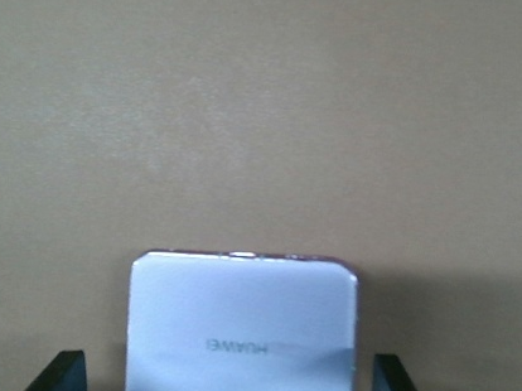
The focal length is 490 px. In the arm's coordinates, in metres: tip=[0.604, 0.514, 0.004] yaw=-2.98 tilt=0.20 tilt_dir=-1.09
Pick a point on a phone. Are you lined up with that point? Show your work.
Phone: at (242, 337)
Going straight down, the gripper lands at: (234, 366)
Offset right in the image ≈ 0.004 m
Offset up in the image ≈ 0.012 m
Image right, in the arm's axes = (cos(yaw), sin(yaw)) = (cos(-2.98), sin(-2.98)) = (-0.987, -0.161)
Image up, in the arm's axes = (-sin(yaw), cos(yaw)) = (0.161, -0.987)
Move = offset right × image right + offset up × image up = 0.004 × (-0.987, -0.161) + 0.012 × (0.161, -0.987) = (-0.002, -0.012) m
Target = tip + move = (0.604, 0.514) + (-0.002, -0.012) = (0.602, 0.502) m
Distance to move = √((-0.002)² + (-0.012)²) = 0.012 m
Lined up (within 0.02 m)? 0.012 < 0.02, so yes
